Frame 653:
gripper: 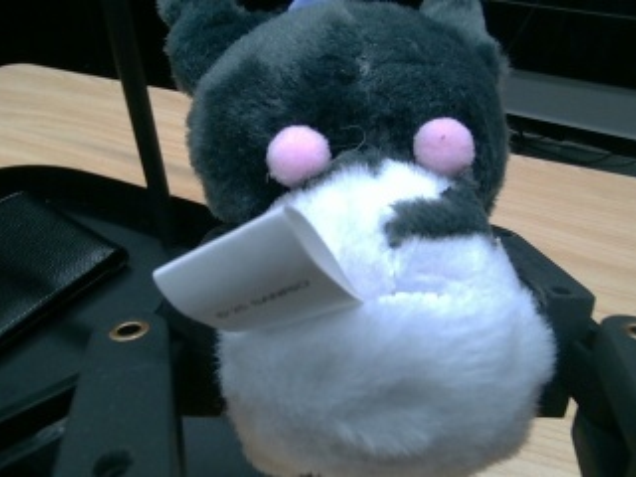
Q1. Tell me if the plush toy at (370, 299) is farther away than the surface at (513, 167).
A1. No.

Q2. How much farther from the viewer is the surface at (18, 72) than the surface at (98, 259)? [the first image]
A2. 11.2 in.

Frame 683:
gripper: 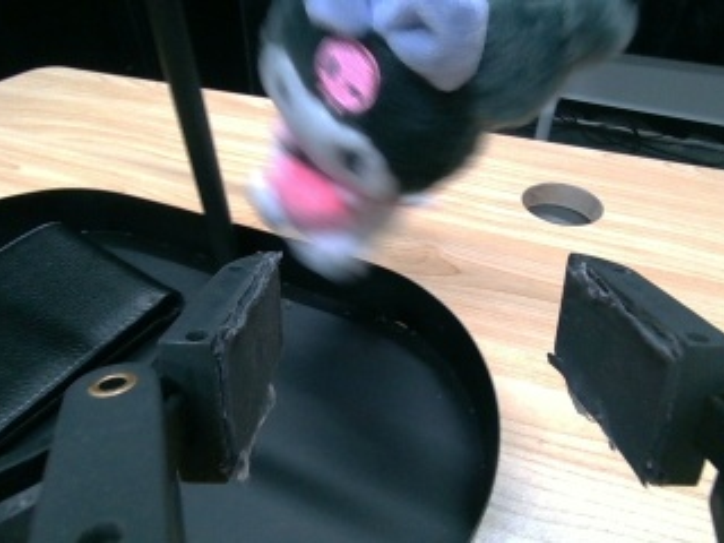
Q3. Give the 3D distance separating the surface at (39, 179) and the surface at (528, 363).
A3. 13.6 in.

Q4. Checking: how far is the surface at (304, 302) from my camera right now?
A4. 9.4 in.

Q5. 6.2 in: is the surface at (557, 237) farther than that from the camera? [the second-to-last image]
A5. Yes.

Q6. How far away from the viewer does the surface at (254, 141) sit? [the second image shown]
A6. 15.1 in.

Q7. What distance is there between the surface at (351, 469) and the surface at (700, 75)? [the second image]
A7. 60.3 in.

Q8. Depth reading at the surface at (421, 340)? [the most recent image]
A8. 8.5 in.

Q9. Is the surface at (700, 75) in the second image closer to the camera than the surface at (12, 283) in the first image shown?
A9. No.

